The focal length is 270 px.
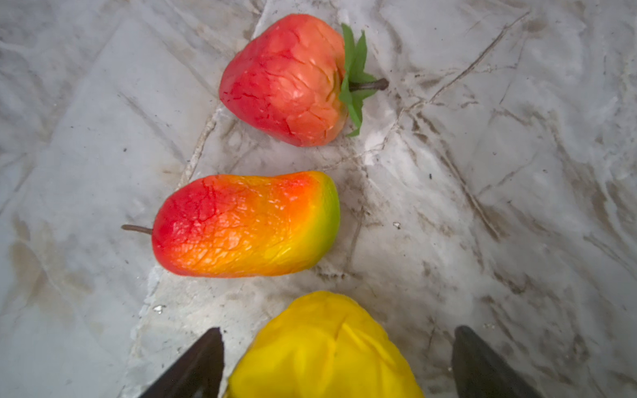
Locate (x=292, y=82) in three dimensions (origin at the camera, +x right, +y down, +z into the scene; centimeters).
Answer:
(-1.0, -4.4, 10.8)

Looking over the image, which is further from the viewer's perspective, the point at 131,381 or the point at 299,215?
the point at 131,381

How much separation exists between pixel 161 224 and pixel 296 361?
0.074 m

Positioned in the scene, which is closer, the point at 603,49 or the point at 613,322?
the point at 613,322

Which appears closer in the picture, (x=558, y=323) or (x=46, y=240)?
(x=558, y=323)

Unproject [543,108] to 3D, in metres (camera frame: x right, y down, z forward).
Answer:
(0.133, -0.050, 0.149)

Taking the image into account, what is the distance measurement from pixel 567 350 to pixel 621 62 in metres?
0.163

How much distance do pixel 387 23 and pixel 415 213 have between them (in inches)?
4.41

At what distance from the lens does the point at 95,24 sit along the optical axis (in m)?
0.173

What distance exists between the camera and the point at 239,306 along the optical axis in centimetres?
14.3

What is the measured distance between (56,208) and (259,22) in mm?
148

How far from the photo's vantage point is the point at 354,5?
0.166m

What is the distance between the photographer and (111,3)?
17.5cm

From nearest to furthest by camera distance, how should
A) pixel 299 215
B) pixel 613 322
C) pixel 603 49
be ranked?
1. pixel 299 215
2. pixel 613 322
3. pixel 603 49

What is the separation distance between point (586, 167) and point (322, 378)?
174mm

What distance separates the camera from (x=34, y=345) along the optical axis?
14.6 cm

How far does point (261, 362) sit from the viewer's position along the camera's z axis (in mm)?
92

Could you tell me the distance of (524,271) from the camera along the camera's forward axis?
136mm

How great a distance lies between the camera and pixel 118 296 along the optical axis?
0.483ft

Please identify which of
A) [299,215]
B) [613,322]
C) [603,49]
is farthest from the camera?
[603,49]

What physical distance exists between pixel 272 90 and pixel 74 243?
0.427 ft

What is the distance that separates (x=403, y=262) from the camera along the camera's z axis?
14.1 cm

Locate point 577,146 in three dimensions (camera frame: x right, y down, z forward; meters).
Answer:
(0.148, -0.028, 0.144)
